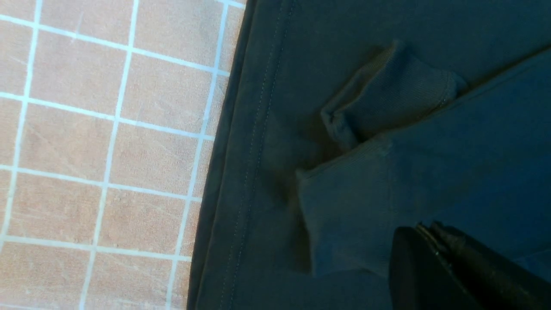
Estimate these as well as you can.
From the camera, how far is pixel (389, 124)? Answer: Looks like 25.0 centimeters.
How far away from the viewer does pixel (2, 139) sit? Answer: Approximately 20.8 centimeters.
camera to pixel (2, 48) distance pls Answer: Roughly 20.0 centimeters.
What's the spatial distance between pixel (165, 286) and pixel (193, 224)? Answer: That's roughly 4.3 centimeters.
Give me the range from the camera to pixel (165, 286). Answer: That's 24.2 centimeters.
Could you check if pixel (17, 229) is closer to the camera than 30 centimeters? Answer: Yes
